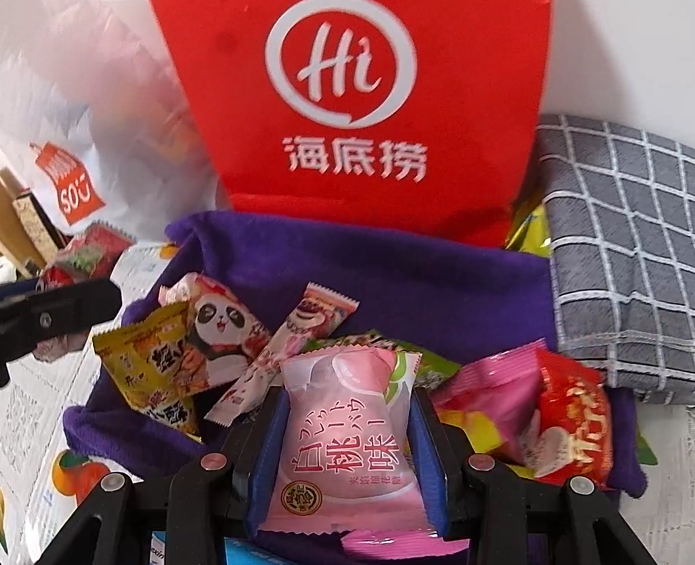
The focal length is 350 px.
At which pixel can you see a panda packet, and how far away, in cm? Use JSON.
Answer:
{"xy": [223, 330], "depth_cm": 19.4}

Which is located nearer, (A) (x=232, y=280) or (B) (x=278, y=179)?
(B) (x=278, y=179)

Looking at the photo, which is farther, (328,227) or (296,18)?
(328,227)

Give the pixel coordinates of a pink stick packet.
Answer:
(285, 353)

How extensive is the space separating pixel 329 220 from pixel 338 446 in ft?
0.625

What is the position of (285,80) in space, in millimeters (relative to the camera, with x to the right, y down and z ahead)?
(-36, -119, 175)

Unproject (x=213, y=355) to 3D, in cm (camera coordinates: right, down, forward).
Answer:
(-7.7, 4.1, 18.4)

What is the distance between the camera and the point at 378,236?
240 mm

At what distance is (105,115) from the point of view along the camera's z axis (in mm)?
189

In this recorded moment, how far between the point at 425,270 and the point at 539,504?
0.188 metres

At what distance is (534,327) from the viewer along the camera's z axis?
8.02 inches

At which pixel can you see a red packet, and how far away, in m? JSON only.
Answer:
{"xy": [571, 426], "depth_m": 0.114}

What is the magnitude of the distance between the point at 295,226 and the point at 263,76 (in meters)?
0.116

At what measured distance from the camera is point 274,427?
0.092 metres

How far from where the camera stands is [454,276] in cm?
23.1

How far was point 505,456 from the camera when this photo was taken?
0.379ft

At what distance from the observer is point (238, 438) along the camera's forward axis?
8.5 centimetres

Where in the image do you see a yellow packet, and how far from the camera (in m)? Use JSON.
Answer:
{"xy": [156, 370], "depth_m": 0.167}

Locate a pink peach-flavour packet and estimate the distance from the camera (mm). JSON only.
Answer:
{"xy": [347, 448], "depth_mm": 90}

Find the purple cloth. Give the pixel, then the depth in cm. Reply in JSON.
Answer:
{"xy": [397, 274], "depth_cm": 24.5}

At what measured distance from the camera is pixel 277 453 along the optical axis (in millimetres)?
90

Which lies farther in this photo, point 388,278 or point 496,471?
point 388,278

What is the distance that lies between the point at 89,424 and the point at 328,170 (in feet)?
0.770
